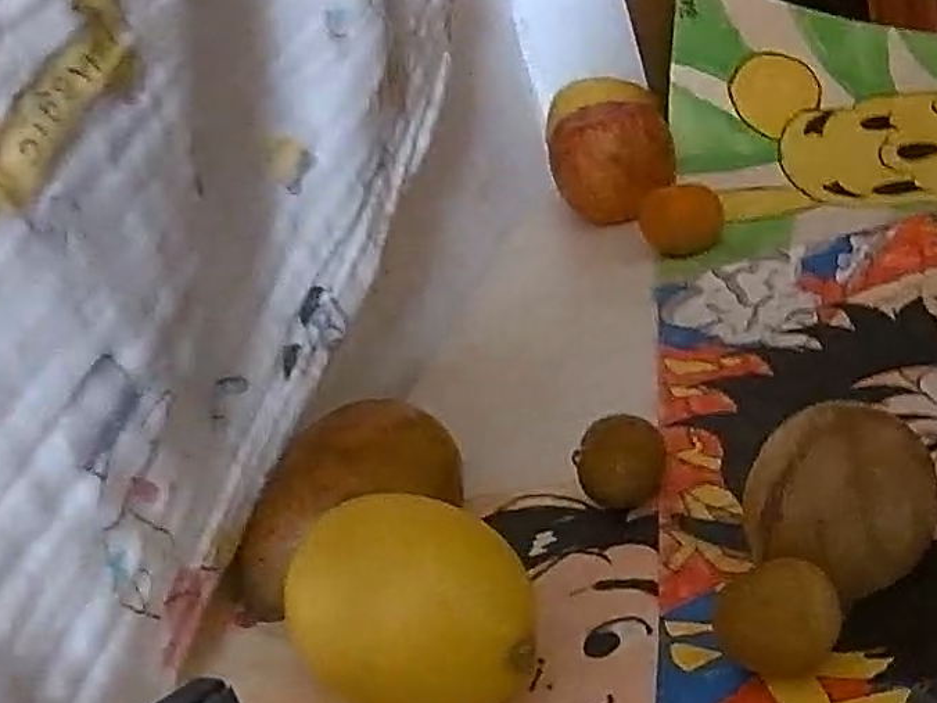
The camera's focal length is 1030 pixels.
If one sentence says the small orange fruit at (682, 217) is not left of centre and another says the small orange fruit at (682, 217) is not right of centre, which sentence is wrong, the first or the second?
the second
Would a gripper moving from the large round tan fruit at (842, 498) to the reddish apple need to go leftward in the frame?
yes
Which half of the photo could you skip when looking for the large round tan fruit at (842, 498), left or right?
left
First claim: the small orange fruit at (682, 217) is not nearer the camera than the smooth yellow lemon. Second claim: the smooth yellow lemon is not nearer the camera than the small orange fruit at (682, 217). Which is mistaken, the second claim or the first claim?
the second claim
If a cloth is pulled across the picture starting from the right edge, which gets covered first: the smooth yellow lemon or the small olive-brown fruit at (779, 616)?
the small olive-brown fruit
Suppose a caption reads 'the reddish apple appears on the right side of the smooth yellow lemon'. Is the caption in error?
no
